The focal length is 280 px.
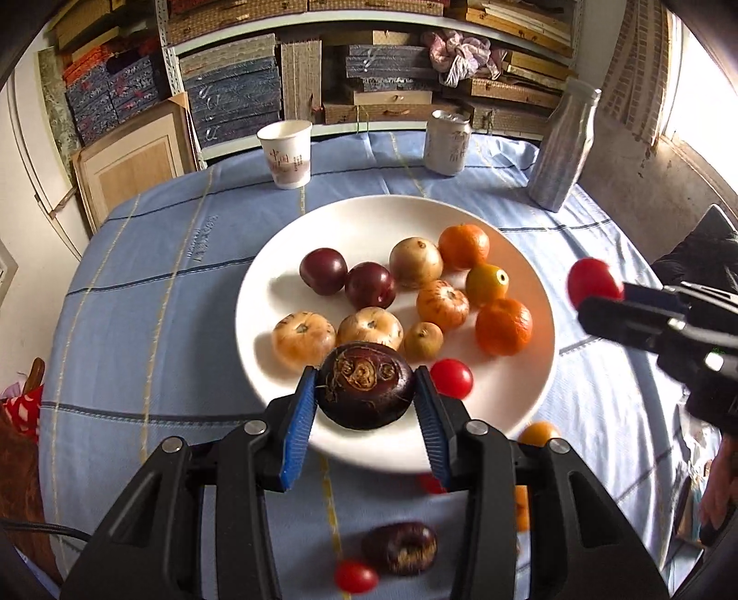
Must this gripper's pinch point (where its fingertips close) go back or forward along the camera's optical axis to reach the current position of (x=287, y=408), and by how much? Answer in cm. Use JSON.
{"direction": "back", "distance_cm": 3.8}

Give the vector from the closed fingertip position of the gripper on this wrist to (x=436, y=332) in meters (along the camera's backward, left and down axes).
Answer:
(-0.061, -0.049, -0.015)

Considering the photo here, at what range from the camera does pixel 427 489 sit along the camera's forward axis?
145mm

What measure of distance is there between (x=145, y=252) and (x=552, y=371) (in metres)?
0.46

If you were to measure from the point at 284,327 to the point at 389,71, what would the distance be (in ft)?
3.91

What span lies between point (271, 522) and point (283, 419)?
0.13 meters

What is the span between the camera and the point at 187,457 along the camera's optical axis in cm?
6.2

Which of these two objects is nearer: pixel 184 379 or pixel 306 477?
pixel 306 477

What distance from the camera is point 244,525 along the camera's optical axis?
0.04 meters

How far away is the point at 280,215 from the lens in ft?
1.06

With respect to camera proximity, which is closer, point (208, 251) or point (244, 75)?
point (208, 251)

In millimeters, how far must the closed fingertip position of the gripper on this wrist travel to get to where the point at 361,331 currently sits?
55

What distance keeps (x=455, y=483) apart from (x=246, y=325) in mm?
172

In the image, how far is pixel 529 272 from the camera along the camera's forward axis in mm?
227

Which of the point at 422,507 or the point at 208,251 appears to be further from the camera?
the point at 208,251

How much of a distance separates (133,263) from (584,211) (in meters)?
0.68

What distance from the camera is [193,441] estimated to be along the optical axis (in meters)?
0.17

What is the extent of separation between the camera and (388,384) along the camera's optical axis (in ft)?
0.35

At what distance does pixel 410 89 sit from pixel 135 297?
48.39 inches

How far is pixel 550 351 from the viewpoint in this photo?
7.06 inches

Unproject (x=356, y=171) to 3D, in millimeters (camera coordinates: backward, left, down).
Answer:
(-385, 13, -195)

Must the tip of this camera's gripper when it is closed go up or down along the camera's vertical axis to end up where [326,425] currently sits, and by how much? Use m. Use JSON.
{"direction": "down", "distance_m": 0.041}

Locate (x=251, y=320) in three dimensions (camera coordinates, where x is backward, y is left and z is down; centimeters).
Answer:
(-20.0, 8.5, 1.2)

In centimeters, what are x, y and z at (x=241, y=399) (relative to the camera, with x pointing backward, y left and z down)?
(-19.4, 9.5, 7.3)

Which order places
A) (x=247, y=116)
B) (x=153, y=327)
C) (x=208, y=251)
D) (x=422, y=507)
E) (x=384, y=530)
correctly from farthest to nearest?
(x=247, y=116), (x=208, y=251), (x=153, y=327), (x=422, y=507), (x=384, y=530)

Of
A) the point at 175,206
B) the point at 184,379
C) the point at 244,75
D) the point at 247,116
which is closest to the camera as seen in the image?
the point at 184,379

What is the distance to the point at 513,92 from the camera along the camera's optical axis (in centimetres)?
86.5
